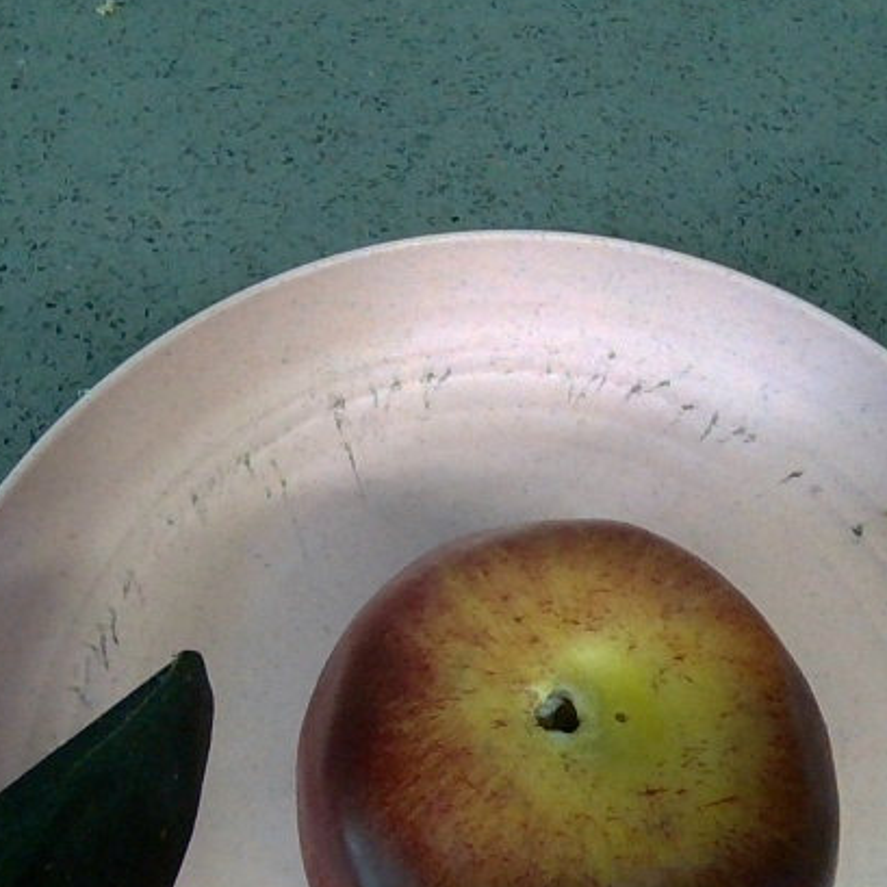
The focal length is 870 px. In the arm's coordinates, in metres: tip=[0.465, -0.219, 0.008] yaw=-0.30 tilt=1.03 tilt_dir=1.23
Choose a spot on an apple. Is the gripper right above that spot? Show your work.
Apple: pixel (571, 766)
Where the gripper would land: (543, 695)
Error right in the picture ≈ 0.003 m
Error up in the picture ≈ -0.009 m
Picture right, in the arm's axes = (cos(yaw), sin(yaw)) = (cos(-0.30), sin(-0.30)) = (0.955, -0.296)
Picture up, in the arm's axes = (-sin(yaw), cos(yaw)) = (0.296, 0.955)
Move = error right × picture right + error up × picture up = 0.003 × (0.955, -0.296) + (-0.009) × (0.296, 0.955) = (0.000, -0.009) m
New position = tip + move = (0.465, -0.219) + (0.000, -0.009) = (0.465, -0.228) m
Length of the move = √(0.000² + (-0.009)²) = 0.009 m
Lined up (within 0.02 m)? 0.009 < 0.02, so yes
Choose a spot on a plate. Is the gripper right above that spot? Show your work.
Plate: pixel (430, 408)
Where the gripper would land: (543, 695)
Error right in the picture ≈ -0.013 m
Error up in the picture ≈ 0.084 m
Picture right, in the arm's axes = (cos(yaw), sin(yaw)) = (cos(-0.30), sin(-0.30)) = (0.955, -0.296)
Picture up, in the arm's axes = (-sin(yaw), cos(yaw)) = (0.296, 0.955)
Move = error right × picture right + error up × picture up = -0.013 × (0.955, -0.296) + 0.084 × (0.296, 0.955) = (0.012, 0.084) m
New position = tip + move = (0.465, -0.219) + (0.012, 0.084) = (0.477, -0.135) m
Length of the move = √(0.012² + 0.084²) = 0.085 m
Lined up (within 0.02 m)? 0.085 ≥ 0.02, so no
